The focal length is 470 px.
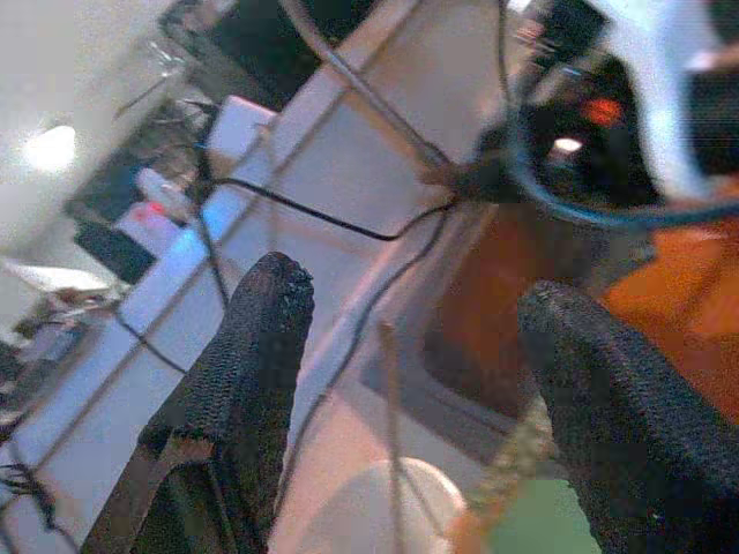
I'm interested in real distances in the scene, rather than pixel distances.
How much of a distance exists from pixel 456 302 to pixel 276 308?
454 millimetres

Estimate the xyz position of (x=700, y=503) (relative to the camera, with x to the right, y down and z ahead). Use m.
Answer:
(0.039, 0.027, 0.056)

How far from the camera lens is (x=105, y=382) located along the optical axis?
469 millimetres

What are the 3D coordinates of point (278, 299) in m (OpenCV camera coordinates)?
(-0.017, 0.003, 0.085)

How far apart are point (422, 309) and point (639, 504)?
44.9 cm

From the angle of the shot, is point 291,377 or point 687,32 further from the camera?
point 687,32

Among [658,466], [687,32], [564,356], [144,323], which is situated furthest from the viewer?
[144,323]

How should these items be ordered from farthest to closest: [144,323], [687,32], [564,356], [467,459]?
1. [144,323]
2. [467,459]
3. [687,32]
4. [564,356]

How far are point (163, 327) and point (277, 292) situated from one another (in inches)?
18.29

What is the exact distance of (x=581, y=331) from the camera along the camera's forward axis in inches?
3.16

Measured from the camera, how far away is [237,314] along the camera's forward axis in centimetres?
8.0

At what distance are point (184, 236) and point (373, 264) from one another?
22.6cm

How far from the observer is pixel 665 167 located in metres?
0.166

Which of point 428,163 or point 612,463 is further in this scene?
point 428,163

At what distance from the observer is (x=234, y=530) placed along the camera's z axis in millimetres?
64

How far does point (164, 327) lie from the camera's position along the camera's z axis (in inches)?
19.69

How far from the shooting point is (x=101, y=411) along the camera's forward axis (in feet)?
1.578

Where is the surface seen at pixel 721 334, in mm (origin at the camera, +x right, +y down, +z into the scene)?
(279, 43, 375)

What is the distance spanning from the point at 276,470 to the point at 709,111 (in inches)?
6.62

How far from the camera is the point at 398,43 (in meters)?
0.597

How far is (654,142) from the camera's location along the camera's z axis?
0.537 ft

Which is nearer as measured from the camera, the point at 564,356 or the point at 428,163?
the point at 564,356

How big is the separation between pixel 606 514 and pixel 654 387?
0.072ft
